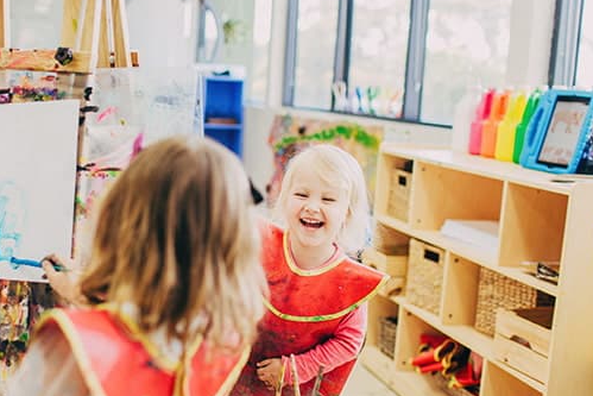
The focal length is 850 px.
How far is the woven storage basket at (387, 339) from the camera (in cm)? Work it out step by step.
Edge pixels: (391, 315), (387, 356)
Physical span ≈ 17.1 cm
Span in the image = √((391 - 387)² + (356 - 315)²) = 41 px
Depth = focal length · physical span / span in the image = 850 · 17.1 / 41 = 354.5 cm
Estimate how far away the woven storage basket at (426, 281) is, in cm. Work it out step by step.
Edge pixels: (427, 244), (421, 309)
Physical span ≈ 24.7 cm
Span in the image = √((427 - 421)² + (309 - 244)²) = 65 px
Depth = focal length · physical span / span in the image = 850 · 24.7 / 65 = 323.0 cm
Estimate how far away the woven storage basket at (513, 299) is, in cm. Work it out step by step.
Edge pixels: (476, 301), (554, 301)
Physical span ≈ 26.7 cm
Span in the image = 554 - 476 = 78 px
Depth = focal length · physical span / span in the image = 850 · 26.7 / 78 = 291.0 cm
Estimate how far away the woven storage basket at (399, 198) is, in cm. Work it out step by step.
Edge pixels: (401, 169), (397, 219)
Physical span ≈ 20.3 cm
Span in the image = √((401 - 397)² + (219 - 169)²) = 50 px
Depth = focal length · physical span / span in the image = 850 · 20.3 / 50 = 345.1 cm
